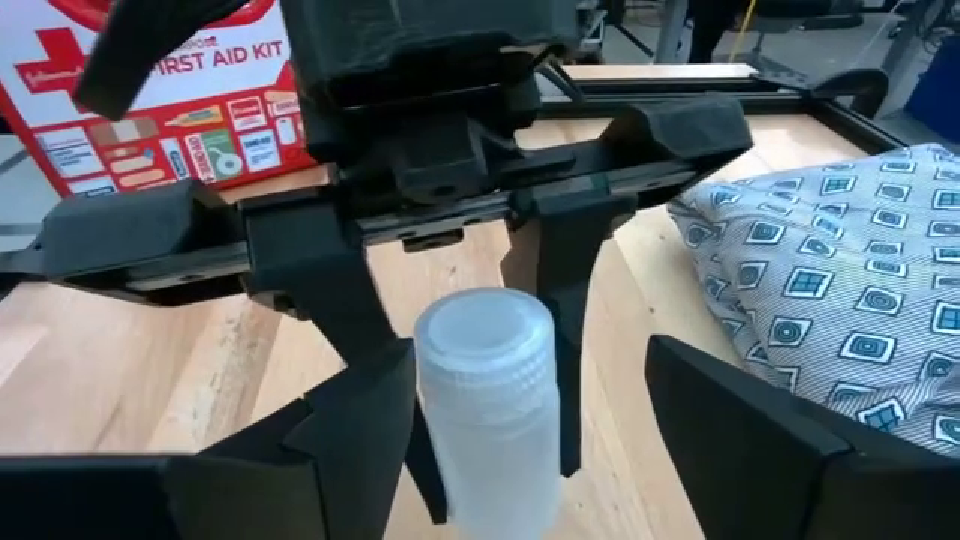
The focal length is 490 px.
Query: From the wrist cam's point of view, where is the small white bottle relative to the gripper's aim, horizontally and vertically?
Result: left: 1 centimeter / down: 0 centimeters
